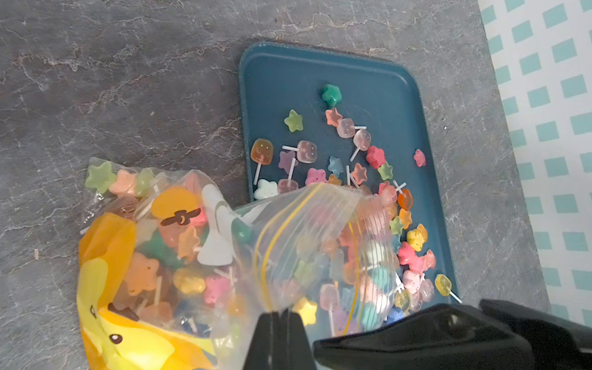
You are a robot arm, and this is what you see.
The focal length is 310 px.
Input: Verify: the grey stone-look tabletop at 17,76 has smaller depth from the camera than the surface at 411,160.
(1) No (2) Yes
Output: (2)
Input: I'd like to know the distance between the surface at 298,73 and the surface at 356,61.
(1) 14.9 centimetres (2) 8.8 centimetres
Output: (2)
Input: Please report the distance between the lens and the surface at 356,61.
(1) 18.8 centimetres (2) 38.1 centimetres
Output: (2)
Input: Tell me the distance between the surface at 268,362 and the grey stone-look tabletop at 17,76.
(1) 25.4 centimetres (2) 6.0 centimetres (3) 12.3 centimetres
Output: (1)
